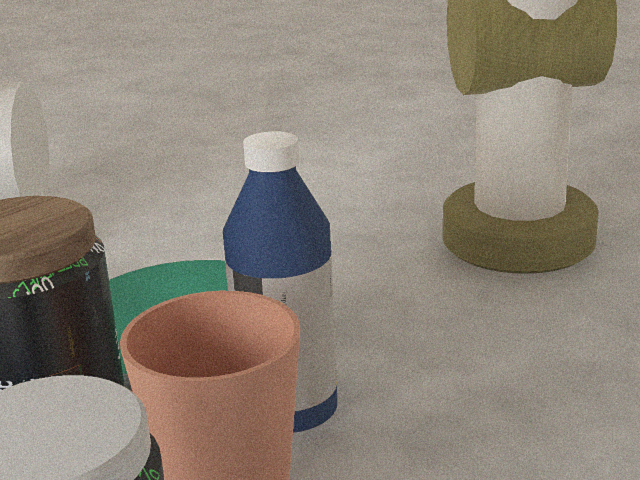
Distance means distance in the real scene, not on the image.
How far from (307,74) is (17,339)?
0.882 metres

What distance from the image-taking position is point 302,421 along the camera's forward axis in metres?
0.590

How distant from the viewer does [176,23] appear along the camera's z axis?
5.391ft

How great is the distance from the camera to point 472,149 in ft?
3.370

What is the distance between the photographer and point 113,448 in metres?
0.341

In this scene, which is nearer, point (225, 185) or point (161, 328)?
point (161, 328)

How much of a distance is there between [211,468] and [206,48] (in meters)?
1.089

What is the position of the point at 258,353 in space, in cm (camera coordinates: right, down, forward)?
(-3.2, 5.9, 51.9)

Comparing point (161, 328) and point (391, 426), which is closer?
point (161, 328)

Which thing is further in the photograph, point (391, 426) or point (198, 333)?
point (391, 426)

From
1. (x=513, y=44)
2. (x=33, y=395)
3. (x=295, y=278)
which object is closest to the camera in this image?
(x=33, y=395)

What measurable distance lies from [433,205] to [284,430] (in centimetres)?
45.0

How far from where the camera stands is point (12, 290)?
1.580 feet

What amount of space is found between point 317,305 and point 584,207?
0.314m

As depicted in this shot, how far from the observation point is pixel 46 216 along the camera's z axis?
519mm

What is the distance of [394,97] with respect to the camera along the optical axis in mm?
1207

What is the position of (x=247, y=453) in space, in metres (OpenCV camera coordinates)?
(-0.034, 0.100, 0.466)

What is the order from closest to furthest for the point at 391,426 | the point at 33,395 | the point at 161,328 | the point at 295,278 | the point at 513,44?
the point at 33,395, the point at 161,328, the point at 295,278, the point at 391,426, the point at 513,44

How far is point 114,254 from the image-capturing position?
832mm

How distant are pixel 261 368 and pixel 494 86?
0.363m

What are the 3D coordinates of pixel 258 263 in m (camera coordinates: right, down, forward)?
(-0.034, 0.013, 0.547)

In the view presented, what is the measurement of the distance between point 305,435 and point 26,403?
248 millimetres

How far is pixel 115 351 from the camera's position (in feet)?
1.771
